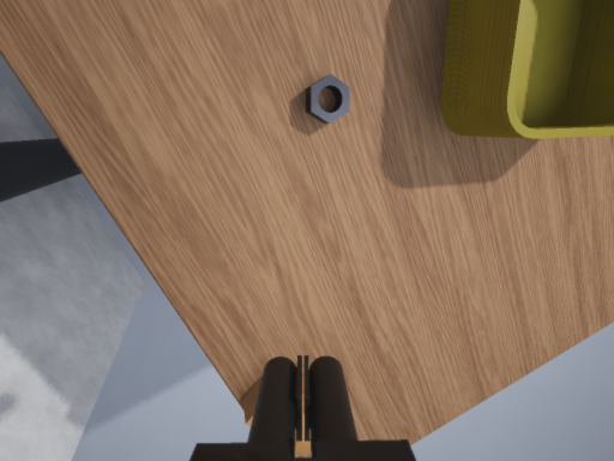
With respect to the gripper, is the nut located on the left or on the right?
[a] left [b] right
=> [b] right
Give the straight-line distance between the bin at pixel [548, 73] and the tool tip.
[a] 6.3 inches [b] 11.4 inches
=> [b] 11.4 inches
Distance and direction, both horizontal and vertical, from the gripper's aim to the spot at pixel [582, 179]?
[a] 9.9 inches to the right, 3.3 inches up [b] 9.9 inches to the left, 3.3 inches down [c] 9.9 inches to the right, 3.3 inches down [d] 9.9 inches to the left, 3.3 inches up
=> [a] 9.9 inches to the right, 3.3 inches up
Could you work out the full three-part move from my fingertips to the spot at pixel [474, 31]?
[a] 4.2 inches to the left, 6.8 inches up, 3.7 inches forward [b] 4.2 inches to the right, 6.8 inches up, 3.7 inches forward [c] 4.2 inches to the left, 6.8 inches down, 3.7 inches forward [d] 4.2 inches to the right, 6.8 inches down, 3.7 inches forward
=> [b] 4.2 inches to the right, 6.8 inches up, 3.7 inches forward
Would the gripper have to move left or right to meet the spot at pixel [254, 127]?
[a] right [b] left
=> [b] left
